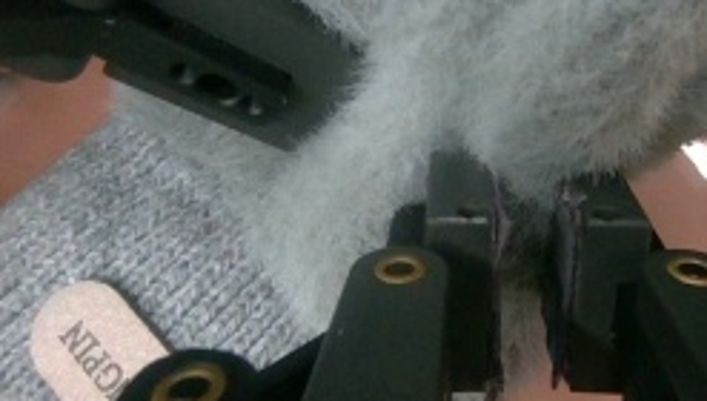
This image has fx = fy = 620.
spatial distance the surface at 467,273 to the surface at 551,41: 3.0 cm
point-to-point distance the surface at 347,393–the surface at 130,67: 5.8 cm
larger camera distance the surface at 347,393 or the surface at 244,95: The surface at 244,95
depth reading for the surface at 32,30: 7.4 cm
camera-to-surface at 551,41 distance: 7.2 cm
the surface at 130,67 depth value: 8.9 cm
